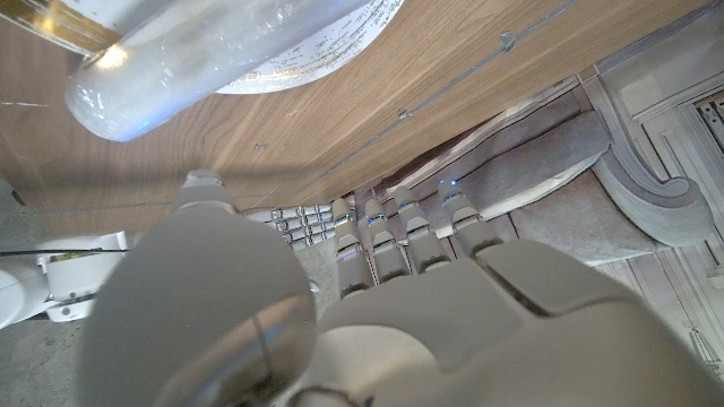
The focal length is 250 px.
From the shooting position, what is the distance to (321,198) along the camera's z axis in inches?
36.19

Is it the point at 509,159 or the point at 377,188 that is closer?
the point at 509,159

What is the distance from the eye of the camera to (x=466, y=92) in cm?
41.9

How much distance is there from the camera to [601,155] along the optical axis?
467mm

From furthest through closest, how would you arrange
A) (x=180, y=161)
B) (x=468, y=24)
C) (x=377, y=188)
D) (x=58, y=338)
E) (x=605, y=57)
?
1. (x=377, y=188)
2. (x=58, y=338)
3. (x=605, y=57)
4. (x=180, y=161)
5. (x=468, y=24)

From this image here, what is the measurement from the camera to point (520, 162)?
0.552 metres

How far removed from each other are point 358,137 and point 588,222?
46.8cm

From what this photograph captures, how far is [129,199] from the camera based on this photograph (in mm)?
438

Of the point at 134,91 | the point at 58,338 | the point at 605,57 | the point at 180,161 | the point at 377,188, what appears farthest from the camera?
the point at 377,188

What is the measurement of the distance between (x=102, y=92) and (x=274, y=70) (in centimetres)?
12.1

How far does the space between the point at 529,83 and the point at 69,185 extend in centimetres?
74.3

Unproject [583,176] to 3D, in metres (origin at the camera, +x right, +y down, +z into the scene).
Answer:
(0.434, -0.061, 0.484)

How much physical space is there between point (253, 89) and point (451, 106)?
35.9 cm

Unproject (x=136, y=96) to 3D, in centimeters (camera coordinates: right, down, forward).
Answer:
(-14.6, -6.9, 16.6)

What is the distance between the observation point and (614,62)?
1.469 ft

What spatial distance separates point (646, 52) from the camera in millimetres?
422

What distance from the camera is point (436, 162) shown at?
0.714 meters

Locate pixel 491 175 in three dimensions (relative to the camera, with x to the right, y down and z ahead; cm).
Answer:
(31.8, -7.7, 59.9)

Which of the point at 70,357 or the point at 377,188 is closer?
the point at 70,357

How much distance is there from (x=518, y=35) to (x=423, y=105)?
0.479ft

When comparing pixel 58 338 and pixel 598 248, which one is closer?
pixel 598 248

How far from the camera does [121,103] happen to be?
0.168 m

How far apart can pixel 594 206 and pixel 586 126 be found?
0.140m
